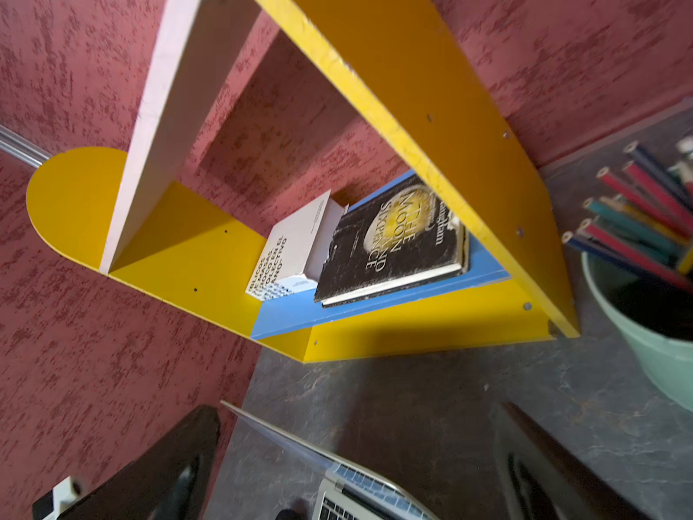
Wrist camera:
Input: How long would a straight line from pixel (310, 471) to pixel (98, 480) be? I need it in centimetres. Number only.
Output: 48.4
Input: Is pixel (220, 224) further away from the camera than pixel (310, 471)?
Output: Yes
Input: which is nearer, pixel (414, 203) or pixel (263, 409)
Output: pixel (414, 203)
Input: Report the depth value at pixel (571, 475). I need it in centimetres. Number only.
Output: 6.7
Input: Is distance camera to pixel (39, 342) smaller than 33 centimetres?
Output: No
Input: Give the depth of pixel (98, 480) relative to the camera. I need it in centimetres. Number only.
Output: 62.0
